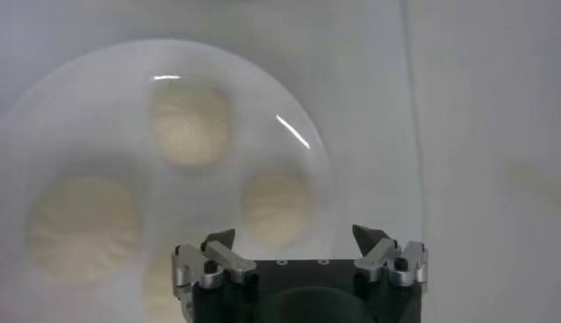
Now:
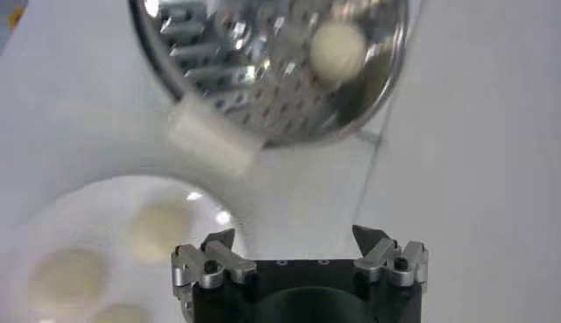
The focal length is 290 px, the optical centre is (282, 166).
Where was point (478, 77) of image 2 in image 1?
out of view
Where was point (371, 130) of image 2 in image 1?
out of view
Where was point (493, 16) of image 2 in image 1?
out of view
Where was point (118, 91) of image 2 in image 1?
out of view
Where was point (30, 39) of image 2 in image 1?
out of view
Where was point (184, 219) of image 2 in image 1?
[216, 105]
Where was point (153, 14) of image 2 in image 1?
out of view
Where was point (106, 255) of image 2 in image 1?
[129, 178]
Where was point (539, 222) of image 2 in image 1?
out of view
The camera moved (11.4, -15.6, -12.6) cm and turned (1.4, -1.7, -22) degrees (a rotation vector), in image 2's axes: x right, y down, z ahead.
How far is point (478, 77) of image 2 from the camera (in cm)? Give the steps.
Match in image 1: out of view, so can't triangulate
Depth by eye ≈ 67.2 cm
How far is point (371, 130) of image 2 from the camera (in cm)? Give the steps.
Match in image 1: out of view, so can't triangulate
Depth by eye ≈ 59.6 cm
